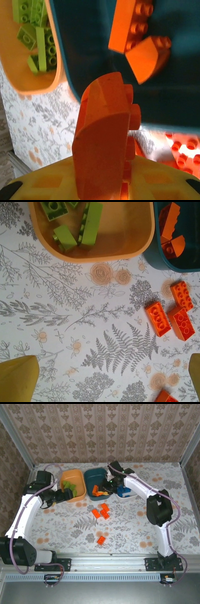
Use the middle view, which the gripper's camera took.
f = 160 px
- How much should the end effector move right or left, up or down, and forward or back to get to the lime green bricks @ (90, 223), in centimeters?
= left: 3.1; up: 7.3; forward: 19.0
